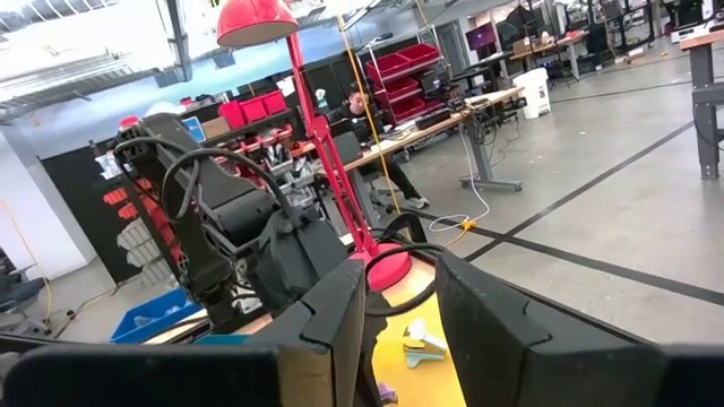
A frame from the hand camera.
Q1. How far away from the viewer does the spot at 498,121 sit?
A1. 4.63 m.

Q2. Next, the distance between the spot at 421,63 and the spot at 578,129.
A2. approx 1.85 m

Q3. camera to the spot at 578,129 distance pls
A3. The depth is 3.83 m.

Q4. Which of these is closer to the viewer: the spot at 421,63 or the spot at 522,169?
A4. The spot at 522,169 is nearer the lens.

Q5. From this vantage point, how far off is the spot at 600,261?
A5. Approximately 1.81 m.

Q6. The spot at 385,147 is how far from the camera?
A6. About 2.50 m.

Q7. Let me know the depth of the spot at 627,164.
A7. Approximately 2.69 m.

